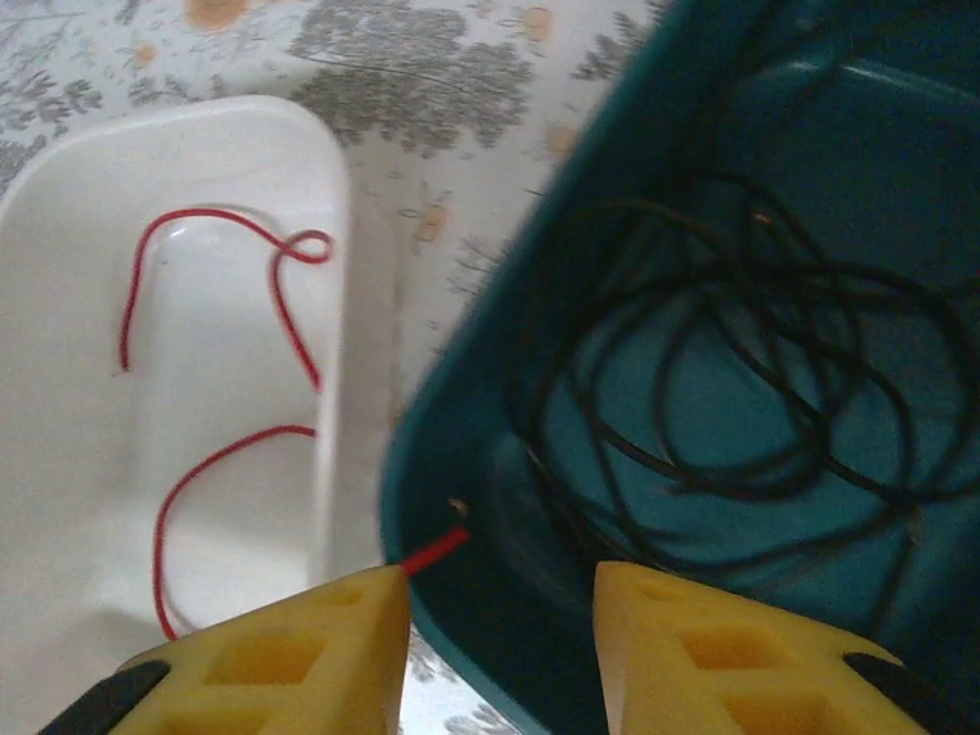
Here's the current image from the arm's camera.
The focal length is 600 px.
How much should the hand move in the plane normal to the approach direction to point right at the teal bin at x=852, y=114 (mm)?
The gripper should go 125 millimetres to the right and 64 millimetres up.
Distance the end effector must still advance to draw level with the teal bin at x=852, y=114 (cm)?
15.4 centimetres or so.
